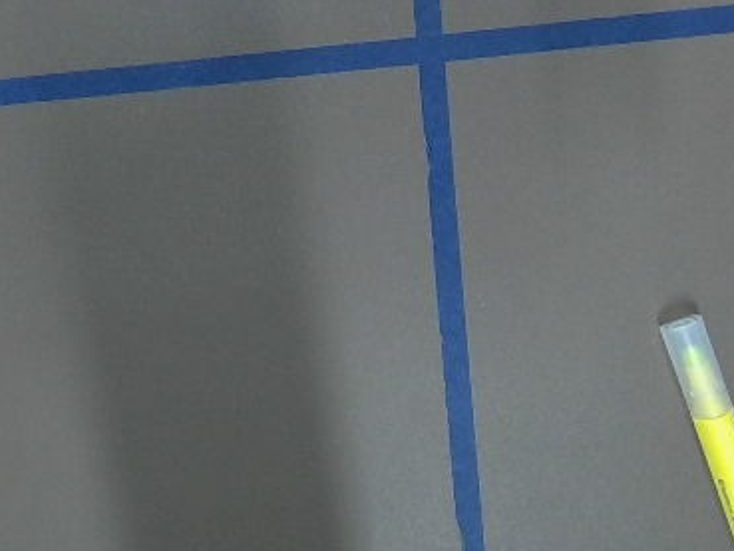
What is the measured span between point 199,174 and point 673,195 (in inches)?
7.01

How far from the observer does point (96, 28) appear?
34.7cm

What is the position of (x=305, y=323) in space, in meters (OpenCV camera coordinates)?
(-0.024, 0.018, 0.354)

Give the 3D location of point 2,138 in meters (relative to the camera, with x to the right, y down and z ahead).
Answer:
(-0.141, -0.053, 0.355)

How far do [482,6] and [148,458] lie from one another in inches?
8.52

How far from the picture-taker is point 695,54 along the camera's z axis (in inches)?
13.06

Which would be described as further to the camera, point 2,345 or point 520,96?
point 2,345

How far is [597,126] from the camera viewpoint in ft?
1.11

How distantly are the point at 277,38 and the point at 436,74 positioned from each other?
0.201 ft

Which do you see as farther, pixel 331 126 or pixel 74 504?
pixel 74 504

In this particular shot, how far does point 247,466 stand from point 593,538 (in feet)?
0.45

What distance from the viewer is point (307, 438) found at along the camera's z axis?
36.0 cm

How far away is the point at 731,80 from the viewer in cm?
33.2

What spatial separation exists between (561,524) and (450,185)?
5.40 inches

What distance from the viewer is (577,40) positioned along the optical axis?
0.33 metres

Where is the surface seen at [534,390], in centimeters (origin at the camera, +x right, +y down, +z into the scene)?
(6.4, 4.4, 35.1)

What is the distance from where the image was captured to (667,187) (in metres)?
0.34

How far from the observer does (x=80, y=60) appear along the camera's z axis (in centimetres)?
34.9

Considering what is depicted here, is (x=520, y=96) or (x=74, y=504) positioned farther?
(x=74, y=504)

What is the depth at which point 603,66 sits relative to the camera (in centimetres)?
33.4
